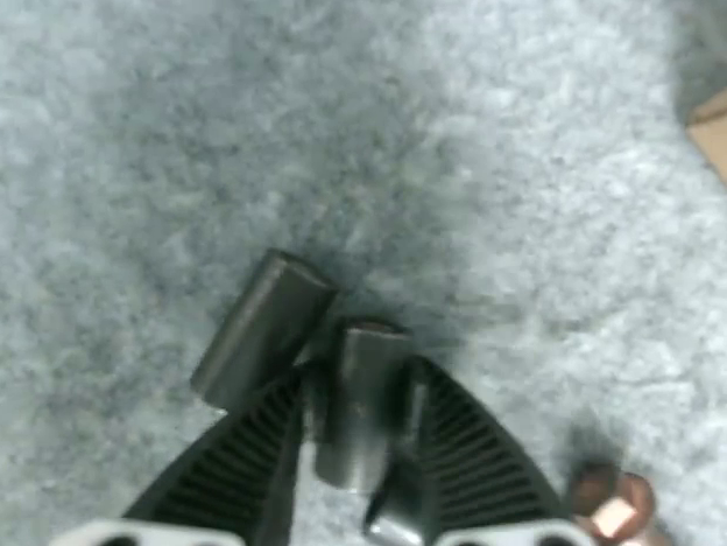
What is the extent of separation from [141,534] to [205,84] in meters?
0.09

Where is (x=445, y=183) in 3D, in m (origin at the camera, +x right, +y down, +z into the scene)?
(0.019, -0.020, 0.120)

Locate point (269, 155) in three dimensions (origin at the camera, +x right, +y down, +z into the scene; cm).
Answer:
(-2.1, -2.7, 12.1)

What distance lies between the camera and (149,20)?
120mm

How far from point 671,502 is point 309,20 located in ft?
0.46

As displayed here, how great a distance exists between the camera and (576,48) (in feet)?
0.39

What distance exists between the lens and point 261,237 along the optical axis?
0.12 meters

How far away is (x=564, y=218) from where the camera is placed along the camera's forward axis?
4.73 inches

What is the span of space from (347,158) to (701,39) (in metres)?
0.09

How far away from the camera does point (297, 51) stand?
0.12 meters

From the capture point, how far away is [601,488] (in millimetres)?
114

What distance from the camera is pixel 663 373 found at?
12.1cm

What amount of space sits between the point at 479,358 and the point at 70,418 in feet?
0.31

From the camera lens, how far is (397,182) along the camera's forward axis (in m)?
0.12

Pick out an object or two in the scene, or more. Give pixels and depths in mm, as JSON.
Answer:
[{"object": "carpet", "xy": [134, 134], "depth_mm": 121}, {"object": "bolt", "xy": [608, 499], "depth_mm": 110}]
